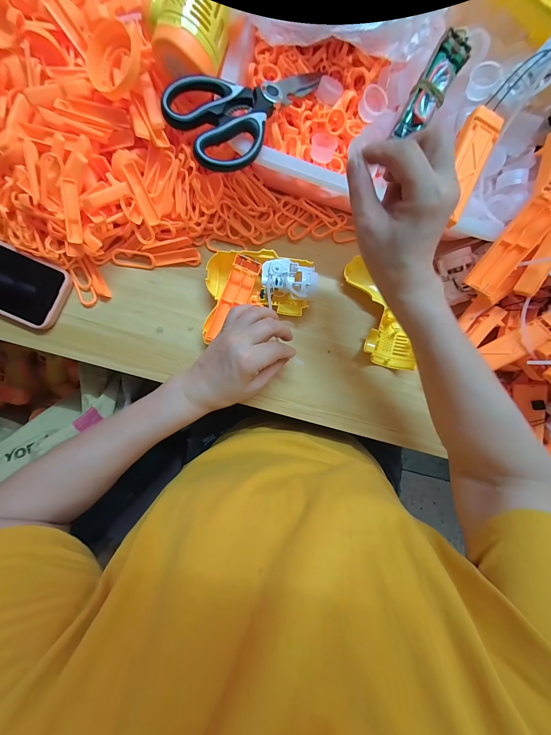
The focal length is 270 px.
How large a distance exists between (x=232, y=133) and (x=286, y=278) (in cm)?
14.5

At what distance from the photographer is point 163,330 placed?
350 mm

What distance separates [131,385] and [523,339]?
1.808 feet

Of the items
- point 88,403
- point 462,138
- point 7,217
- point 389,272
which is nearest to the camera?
point 389,272

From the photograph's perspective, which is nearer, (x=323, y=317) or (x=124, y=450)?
(x=124, y=450)

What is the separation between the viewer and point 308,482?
0.261 meters

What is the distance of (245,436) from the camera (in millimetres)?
364

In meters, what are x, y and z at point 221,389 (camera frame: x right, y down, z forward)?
(-0.056, 0.022, 0.271)

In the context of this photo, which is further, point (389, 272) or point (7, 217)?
point (7, 217)

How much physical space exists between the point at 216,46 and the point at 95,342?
0.336 metres

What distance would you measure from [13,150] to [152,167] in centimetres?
13.5

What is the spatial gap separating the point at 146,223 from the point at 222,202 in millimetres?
96

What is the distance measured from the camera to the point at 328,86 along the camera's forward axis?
11.47 inches

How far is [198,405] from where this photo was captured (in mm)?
278

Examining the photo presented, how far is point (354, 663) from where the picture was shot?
0.150 meters

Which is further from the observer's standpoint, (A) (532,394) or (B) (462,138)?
(A) (532,394)

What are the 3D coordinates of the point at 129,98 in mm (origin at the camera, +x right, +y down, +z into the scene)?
(-152, -280, 277)

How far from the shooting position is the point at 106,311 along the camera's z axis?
0.344 meters

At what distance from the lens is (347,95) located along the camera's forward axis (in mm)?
290

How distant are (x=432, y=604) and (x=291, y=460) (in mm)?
169

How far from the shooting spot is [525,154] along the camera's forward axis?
29.1 centimetres

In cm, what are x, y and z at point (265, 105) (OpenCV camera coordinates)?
(-1.0, -26.2, 26.6)

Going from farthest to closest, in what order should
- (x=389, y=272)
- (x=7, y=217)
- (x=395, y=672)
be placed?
(x=7, y=217), (x=389, y=272), (x=395, y=672)
